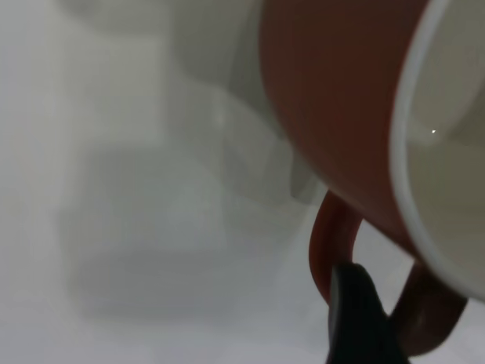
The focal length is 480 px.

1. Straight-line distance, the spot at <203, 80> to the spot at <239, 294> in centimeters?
Around 9.4cm
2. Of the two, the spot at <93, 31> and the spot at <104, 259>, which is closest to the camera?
The spot at <93, 31>
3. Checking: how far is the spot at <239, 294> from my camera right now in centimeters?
Around 20.8cm
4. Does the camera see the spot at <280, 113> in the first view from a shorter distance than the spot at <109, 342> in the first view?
Yes
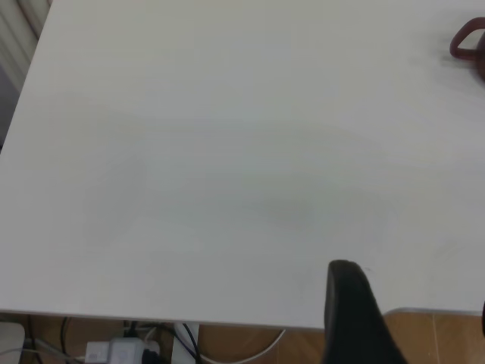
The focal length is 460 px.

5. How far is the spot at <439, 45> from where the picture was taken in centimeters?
Around 59.3cm
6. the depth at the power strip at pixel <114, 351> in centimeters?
Around 101.7cm
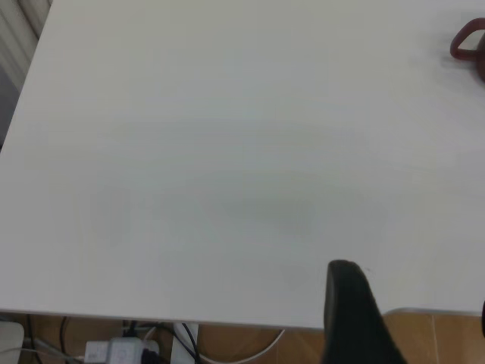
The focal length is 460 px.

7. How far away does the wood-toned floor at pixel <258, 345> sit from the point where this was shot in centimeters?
Around 113.8cm
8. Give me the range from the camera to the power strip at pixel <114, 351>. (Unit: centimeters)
Around 101.6cm
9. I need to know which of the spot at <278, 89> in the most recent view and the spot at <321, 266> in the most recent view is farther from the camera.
The spot at <278, 89> in the most recent view
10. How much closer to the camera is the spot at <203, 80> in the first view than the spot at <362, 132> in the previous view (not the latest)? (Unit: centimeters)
37.0cm
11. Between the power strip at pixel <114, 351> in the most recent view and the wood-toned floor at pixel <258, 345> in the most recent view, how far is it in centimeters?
Around 33.7cm
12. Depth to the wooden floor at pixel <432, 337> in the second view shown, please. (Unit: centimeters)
Around 111.7cm
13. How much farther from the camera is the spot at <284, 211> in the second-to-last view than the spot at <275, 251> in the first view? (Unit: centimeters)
29.6cm
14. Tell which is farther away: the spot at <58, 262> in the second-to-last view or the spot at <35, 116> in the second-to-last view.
The spot at <35, 116> in the second-to-last view
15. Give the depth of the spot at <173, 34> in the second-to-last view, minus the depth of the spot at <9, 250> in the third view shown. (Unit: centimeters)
12.2cm
